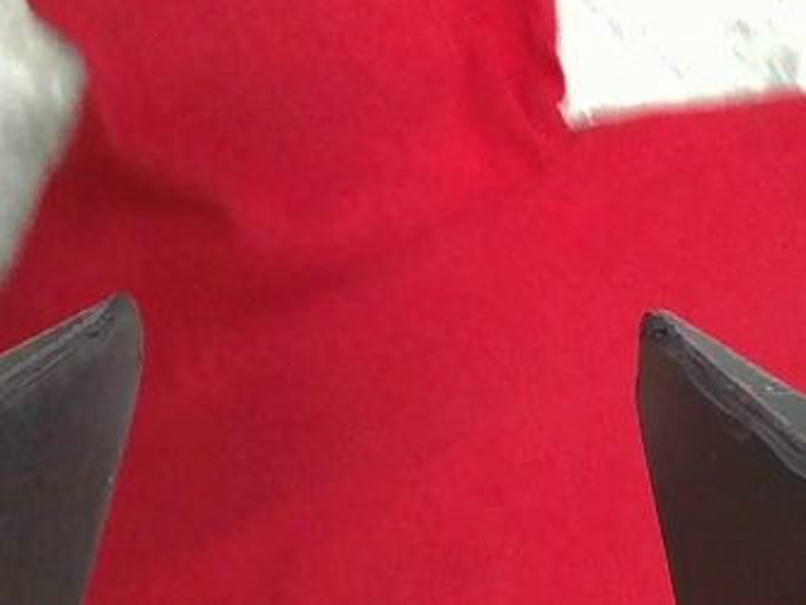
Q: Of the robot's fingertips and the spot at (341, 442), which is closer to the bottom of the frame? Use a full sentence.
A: The spot at (341, 442) is nearer the bottom of the frame than the robot's fingertips.
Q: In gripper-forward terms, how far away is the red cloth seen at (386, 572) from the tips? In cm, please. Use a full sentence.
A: The approach-axis offset between the TCP and the red cloth seen at (386, 572) is 2.7 cm.
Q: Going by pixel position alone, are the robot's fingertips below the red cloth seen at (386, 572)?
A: No.
